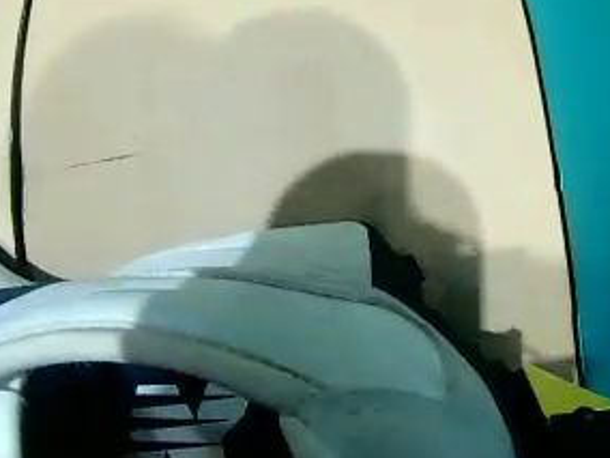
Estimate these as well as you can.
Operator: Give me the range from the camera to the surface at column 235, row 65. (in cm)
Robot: 15
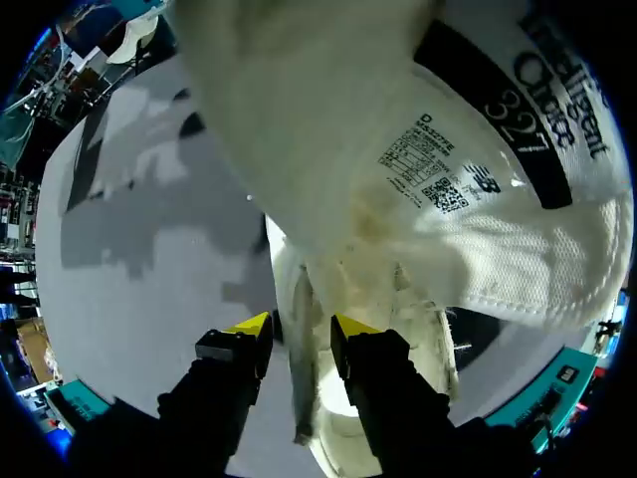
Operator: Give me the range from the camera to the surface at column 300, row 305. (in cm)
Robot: 14
